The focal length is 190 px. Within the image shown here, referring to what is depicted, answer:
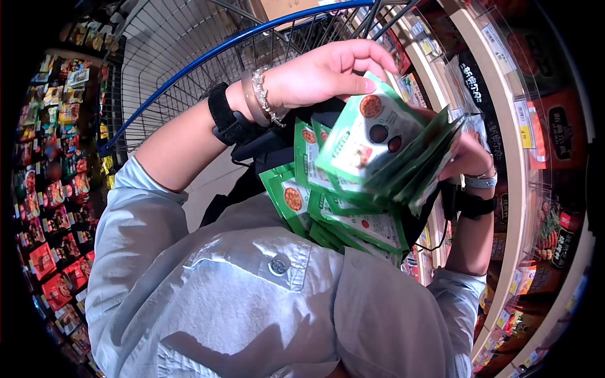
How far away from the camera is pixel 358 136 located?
0.648 ft

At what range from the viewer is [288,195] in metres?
0.21

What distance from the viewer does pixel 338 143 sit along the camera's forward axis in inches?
7.96

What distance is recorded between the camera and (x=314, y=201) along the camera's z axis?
0.709ft

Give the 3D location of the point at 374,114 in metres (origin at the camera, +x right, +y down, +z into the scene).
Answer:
(0.072, -0.077, 0.184)

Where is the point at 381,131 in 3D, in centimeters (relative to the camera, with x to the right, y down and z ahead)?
(8.3, -6.2, 19.7)

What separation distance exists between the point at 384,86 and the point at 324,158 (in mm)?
101

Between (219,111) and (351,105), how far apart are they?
132mm

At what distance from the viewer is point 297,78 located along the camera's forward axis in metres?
0.15

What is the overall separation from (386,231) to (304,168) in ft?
0.45

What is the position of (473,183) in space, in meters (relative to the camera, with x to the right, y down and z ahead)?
(0.246, -0.005, 0.206)

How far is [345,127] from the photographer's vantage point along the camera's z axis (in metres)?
0.20

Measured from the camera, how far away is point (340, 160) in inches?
8.28

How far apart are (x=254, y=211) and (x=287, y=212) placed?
0.305ft

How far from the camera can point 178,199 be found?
205 mm

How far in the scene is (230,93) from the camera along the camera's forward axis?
160mm

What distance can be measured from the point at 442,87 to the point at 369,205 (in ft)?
1.19

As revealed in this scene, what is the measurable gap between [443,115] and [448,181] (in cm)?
17.5
